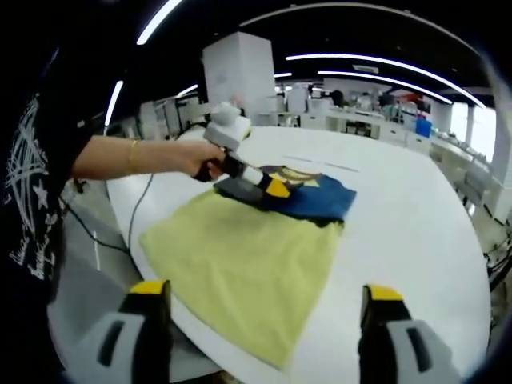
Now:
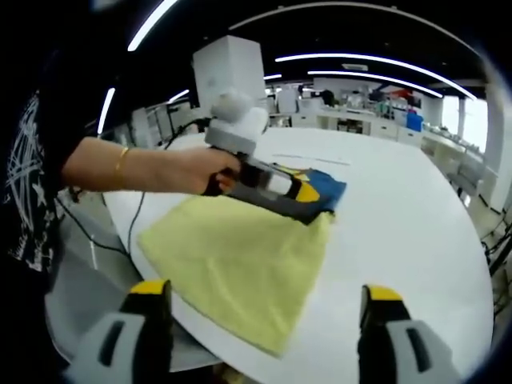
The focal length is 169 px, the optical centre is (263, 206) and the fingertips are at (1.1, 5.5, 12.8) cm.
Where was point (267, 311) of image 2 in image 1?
[269, 322]
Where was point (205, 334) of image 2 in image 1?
[205, 340]
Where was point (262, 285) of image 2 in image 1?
[266, 294]
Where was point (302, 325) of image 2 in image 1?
[305, 339]
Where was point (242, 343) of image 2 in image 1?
[243, 354]
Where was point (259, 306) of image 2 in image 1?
[262, 316]
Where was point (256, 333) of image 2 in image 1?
[258, 345]
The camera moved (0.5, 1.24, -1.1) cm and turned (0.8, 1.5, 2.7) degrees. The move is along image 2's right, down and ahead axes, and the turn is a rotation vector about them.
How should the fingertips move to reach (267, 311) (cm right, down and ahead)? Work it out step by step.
In image 1: (269, 322)
Lens distortion: too large to triangulate
Depth ≈ 17.3 cm
Right of the camera ≈ 0.4 cm
Down from the camera ≈ 12.5 cm
From the fingertips = (right, down, depth) - fingertips = (0.4, 12.5, 17.3) - (1.1, 5.5, 12.8) = (-0.7, 7.0, 4.5) cm
If I closed now, would that point be between the fingertips? no
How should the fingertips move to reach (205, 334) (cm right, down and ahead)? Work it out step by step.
In image 1: (205, 340)
Lens distortion: too large to triangulate
Depth ≈ 15.4 cm
Right of the camera ≈ -7.1 cm
Down from the camera ≈ 15.6 cm
From the fingertips = (right, down, depth) - fingertips = (-7.1, 15.6, 15.4) - (1.1, 5.5, 12.8) = (-8.2, 10.1, 2.6) cm
If I closed now, would that point be between the fingertips? no
